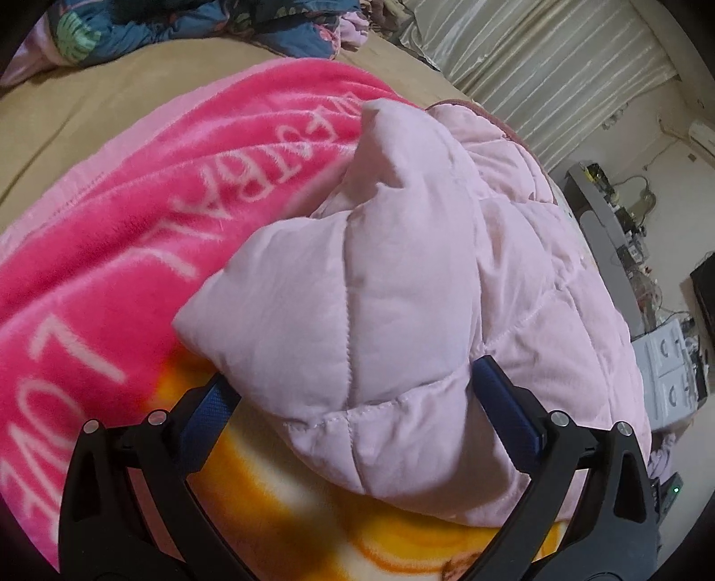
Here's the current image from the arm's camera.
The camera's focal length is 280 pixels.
For this image, determine the depth of the point at (276,293). I need it in millimetres. Answer in JSON.
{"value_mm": 82}

What's the as-the-crow-flies distance from the point at (529,231) to the point at (223,218) (millimetres)? Answer in JSON.
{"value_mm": 182}

Distance to the point at (557,115) exceeds distance to the point at (223,218) by how much (millimetres)? Answer in JSON.
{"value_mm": 1452}

Taking the point at (187,364) as the closer one, how much farther is the point at (333,183) (millimetres)? Answer in JSON.
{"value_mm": 109}

what depth is the point at (389,246) at
I need it in millimetres. Answer in JSON.
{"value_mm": 84}

